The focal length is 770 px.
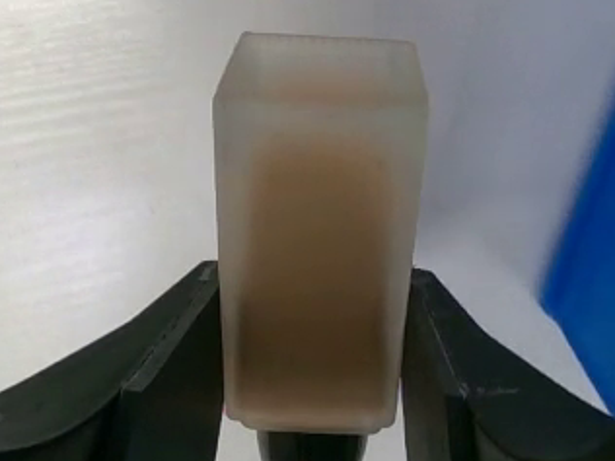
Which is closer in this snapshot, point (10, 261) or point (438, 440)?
point (438, 440)

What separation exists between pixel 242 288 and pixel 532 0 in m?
0.135

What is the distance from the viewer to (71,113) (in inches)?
8.42

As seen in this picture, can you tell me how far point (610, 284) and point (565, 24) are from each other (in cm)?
7.6

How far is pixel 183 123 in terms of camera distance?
0.218 metres

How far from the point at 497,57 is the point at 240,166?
0.128m

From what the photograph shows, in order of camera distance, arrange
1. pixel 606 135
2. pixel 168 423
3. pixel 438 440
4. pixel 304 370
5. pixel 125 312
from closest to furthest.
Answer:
pixel 438 440, pixel 168 423, pixel 304 370, pixel 606 135, pixel 125 312

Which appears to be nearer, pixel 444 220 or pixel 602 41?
pixel 602 41

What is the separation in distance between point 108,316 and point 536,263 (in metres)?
0.141

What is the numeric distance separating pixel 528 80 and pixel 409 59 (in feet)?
0.360

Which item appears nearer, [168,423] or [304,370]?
[168,423]

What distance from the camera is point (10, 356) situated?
0.829ft

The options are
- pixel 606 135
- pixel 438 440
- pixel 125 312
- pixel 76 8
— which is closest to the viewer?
pixel 438 440

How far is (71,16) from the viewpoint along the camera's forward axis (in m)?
0.201

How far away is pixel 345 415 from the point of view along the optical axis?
0.259 feet

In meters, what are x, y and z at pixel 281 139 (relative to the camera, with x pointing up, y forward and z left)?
(0.014, 0.113, 0.004)

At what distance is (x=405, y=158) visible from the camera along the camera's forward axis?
114 millimetres

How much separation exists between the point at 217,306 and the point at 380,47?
0.051 metres

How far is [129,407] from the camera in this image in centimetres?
7.5

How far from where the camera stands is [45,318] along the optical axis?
24.6 centimetres

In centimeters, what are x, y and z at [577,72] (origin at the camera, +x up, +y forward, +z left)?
(4.7, 22.2, -8.0)

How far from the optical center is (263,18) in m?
0.205

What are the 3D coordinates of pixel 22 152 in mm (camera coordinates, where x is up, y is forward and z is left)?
(22, 218, 80)
